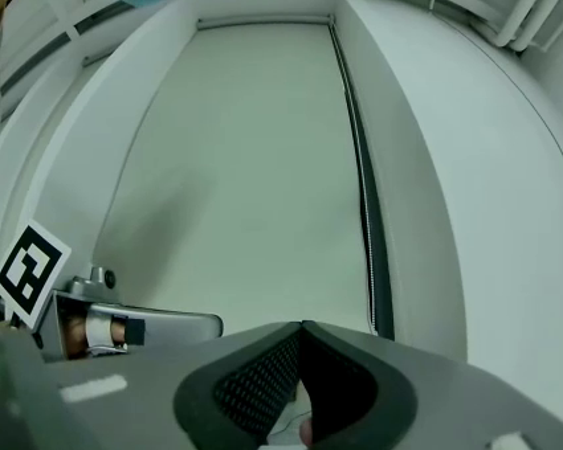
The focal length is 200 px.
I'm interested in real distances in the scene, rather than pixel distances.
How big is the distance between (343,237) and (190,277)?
381 mm

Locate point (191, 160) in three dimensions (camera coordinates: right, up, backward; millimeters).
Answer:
(-255, 180, -535)

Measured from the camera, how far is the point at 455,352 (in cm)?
19.2

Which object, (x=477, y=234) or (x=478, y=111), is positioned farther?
(x=478, y=111)

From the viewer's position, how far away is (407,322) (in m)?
0.334

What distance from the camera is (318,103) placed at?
1.982ft

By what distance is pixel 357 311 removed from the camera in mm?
424

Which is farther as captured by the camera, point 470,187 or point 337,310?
point 337,310

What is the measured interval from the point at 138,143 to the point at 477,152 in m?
0.893

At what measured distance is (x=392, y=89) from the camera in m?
0.363

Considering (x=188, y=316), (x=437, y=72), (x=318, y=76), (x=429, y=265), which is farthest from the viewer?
(x=318, y=76)

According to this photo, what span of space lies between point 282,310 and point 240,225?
221 millimetres

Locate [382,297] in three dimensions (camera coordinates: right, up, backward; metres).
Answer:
(0.229, -0.167, -0.407)

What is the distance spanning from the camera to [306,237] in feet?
1.555

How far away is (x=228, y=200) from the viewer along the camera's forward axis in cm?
49.9

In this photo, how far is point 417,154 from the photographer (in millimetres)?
304

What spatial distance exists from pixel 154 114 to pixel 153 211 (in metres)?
0.373

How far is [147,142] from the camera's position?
0.563 m

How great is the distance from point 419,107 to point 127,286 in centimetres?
76.6

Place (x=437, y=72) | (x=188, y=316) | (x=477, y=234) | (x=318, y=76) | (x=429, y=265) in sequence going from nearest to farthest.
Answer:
(x=188, y=316) < (x=477, y=234) < (x=429, y=265) < (x=437, y=72) < (x=318, y=76)

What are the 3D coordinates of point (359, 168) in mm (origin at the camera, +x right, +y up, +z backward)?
(217, 161, -524)

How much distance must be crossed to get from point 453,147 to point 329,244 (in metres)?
0.335

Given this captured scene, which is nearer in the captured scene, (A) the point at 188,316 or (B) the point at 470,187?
(A) the point at 188,316
